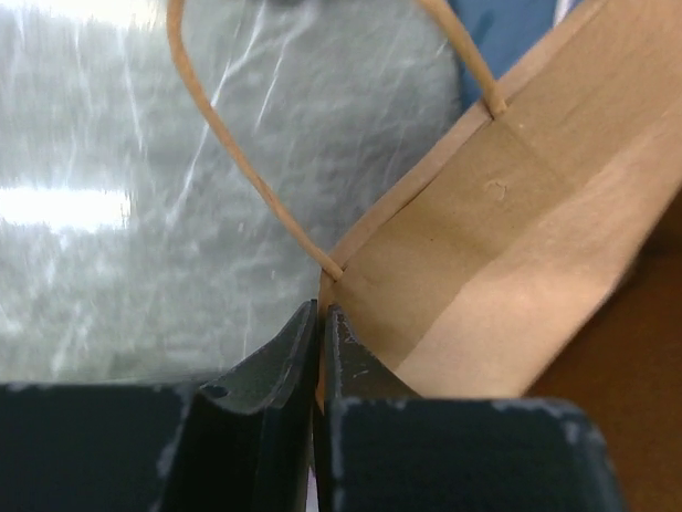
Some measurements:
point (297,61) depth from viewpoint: 28.1cm.
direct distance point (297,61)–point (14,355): 27.0cm.
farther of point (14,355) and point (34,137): Point (14,355).
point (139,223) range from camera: 28.2cm.
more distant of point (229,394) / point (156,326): Point (156,326).
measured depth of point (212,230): 30.1cm.
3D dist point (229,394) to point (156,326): 26.6cm.
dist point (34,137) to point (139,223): 7.4cm.
